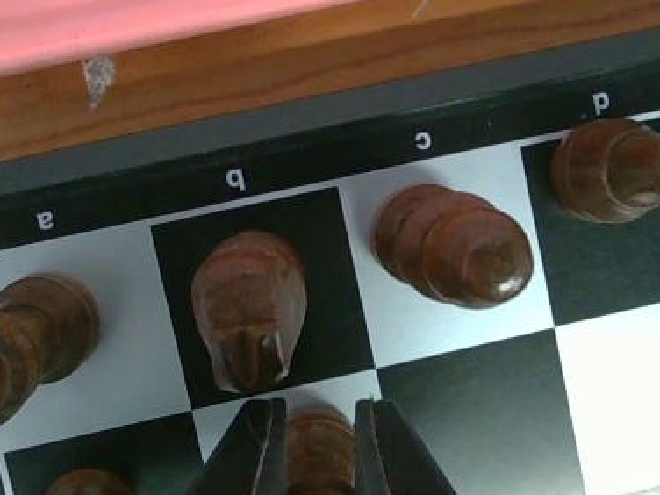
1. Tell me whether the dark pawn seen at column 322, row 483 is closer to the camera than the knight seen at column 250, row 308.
no
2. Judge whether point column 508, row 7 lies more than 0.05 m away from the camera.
yes
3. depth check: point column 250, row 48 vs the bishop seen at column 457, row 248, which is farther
Point column 250, row 48, it's more distant.
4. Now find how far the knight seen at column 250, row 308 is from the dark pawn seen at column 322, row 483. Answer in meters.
Estimated: 0.034 m.
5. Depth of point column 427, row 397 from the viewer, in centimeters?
It's roughly 11.8 cm from the lens.
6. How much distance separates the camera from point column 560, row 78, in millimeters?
Roughly 115 mm.
